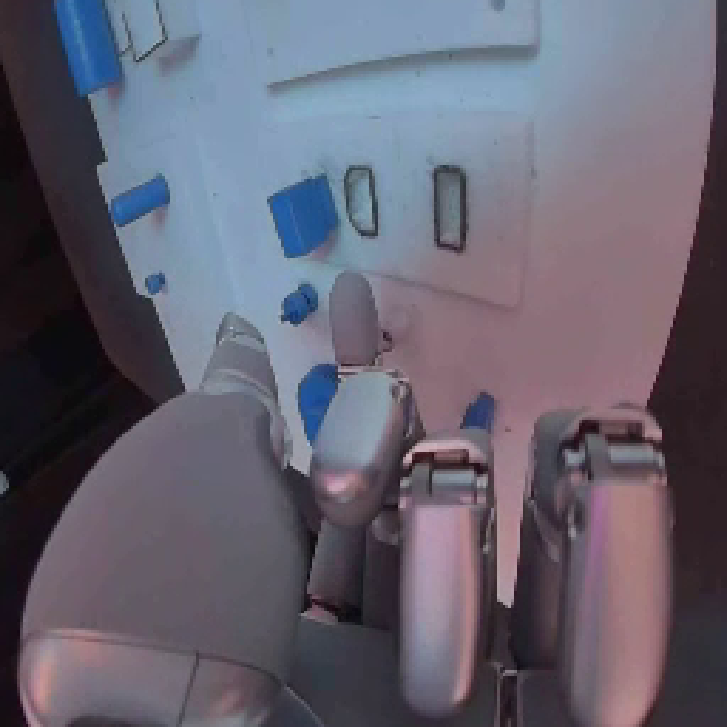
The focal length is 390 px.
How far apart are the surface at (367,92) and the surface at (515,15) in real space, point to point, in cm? They're about 5.8 cm apart.
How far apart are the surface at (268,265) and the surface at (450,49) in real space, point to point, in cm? They're about 13.4 cm apart.
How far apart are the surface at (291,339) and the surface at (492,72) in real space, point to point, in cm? They're about 16.1 cm apart.
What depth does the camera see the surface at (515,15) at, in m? Around 0.093 m.
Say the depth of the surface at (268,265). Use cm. The depth is 20.7 cm.
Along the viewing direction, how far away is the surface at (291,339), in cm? It's roughly 23.0 cm from the lens.
